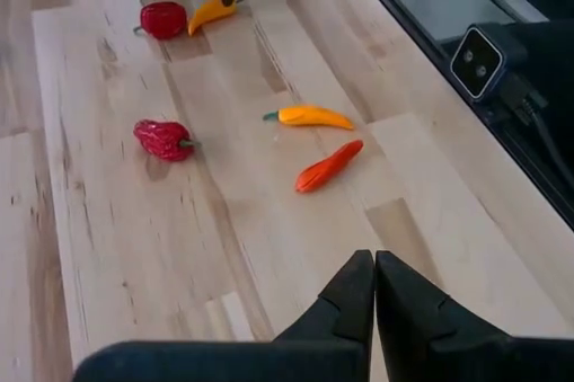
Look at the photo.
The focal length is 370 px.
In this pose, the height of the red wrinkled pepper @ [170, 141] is 0.7 in.
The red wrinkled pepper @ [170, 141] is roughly 1.0 in across.
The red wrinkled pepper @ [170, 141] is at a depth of 9.6 in.
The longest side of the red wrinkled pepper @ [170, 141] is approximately 1.6 in.
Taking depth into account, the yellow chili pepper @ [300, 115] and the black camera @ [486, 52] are 5.9 in apart.
